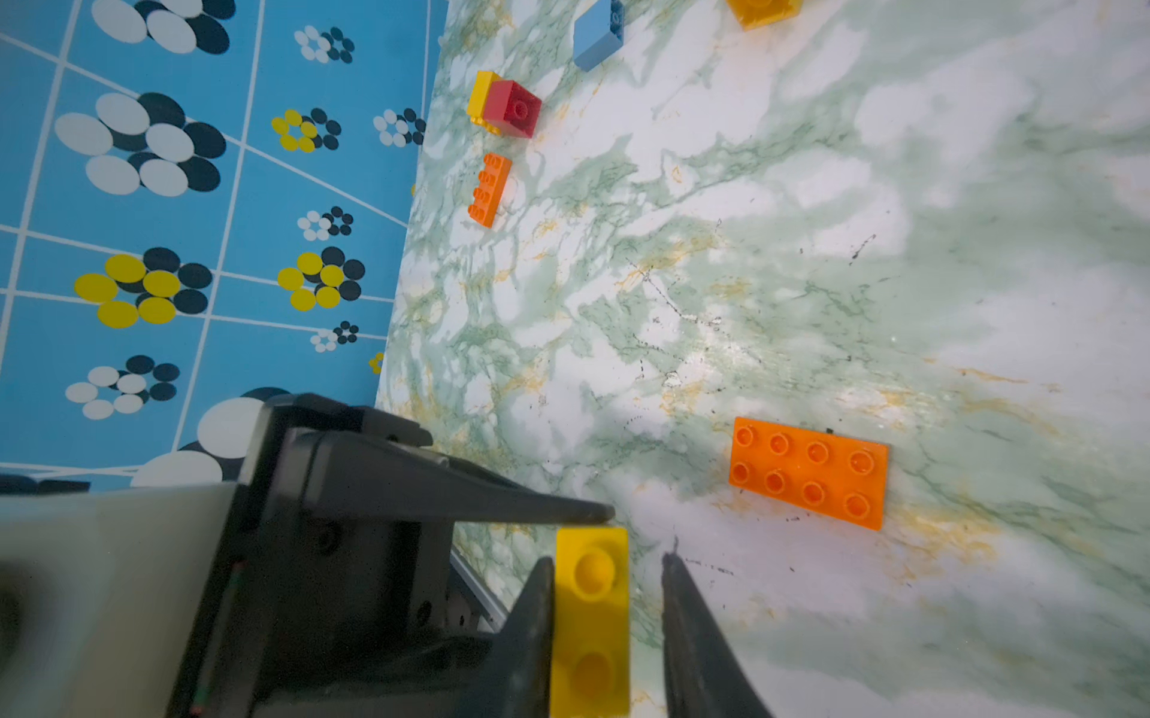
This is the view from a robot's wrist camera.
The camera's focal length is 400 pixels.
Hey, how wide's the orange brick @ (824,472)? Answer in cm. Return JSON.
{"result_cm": 3.2}
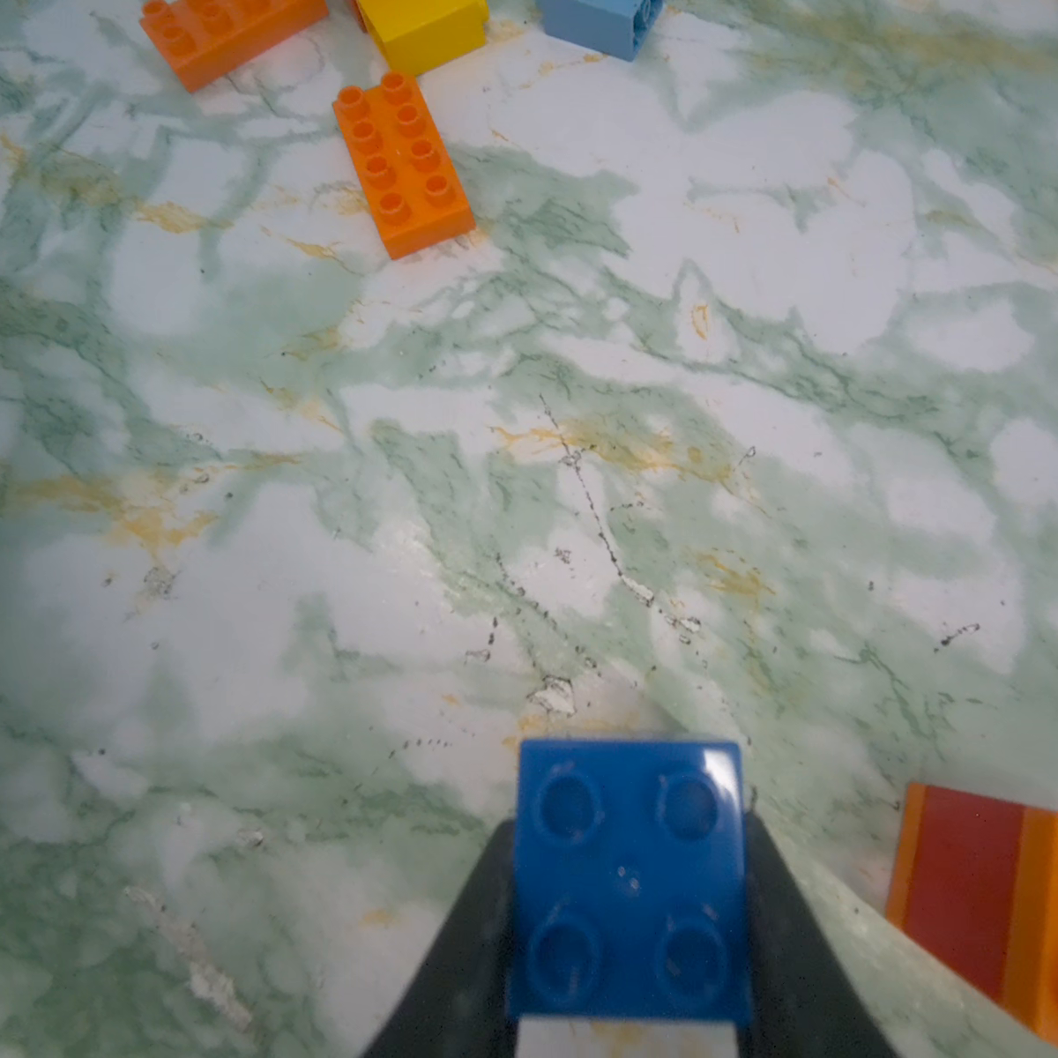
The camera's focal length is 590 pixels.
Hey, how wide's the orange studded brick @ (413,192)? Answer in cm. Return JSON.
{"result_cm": 3.1}
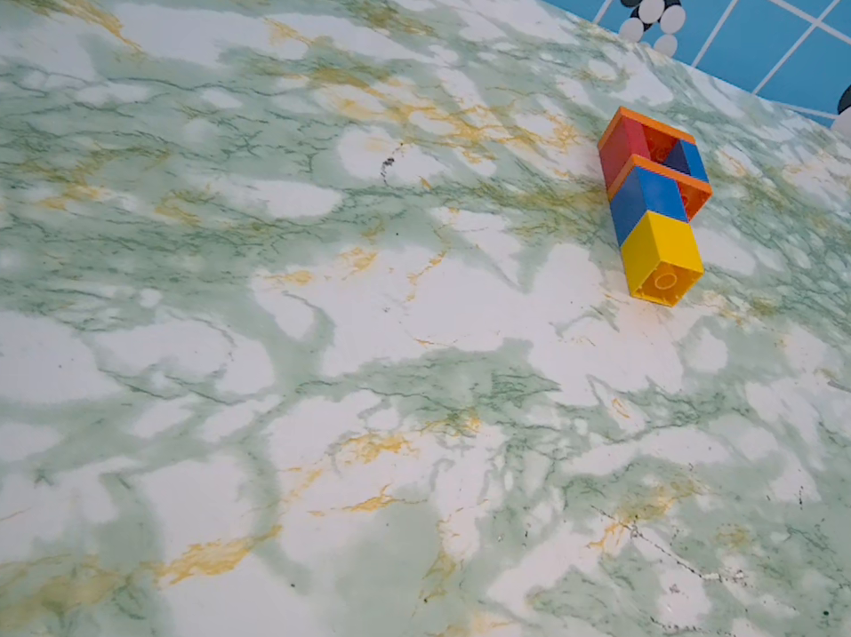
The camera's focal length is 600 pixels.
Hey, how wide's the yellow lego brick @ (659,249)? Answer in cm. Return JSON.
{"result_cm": 4.3}
